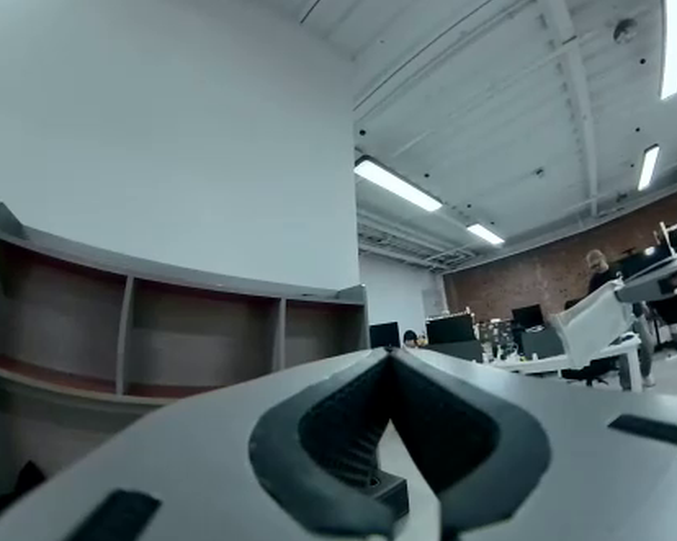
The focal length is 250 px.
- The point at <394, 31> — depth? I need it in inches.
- 43.6 inches
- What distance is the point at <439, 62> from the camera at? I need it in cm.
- 126.9 centimetres
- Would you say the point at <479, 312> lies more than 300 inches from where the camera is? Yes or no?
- No
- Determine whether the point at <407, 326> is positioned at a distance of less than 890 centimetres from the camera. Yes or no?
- Yes
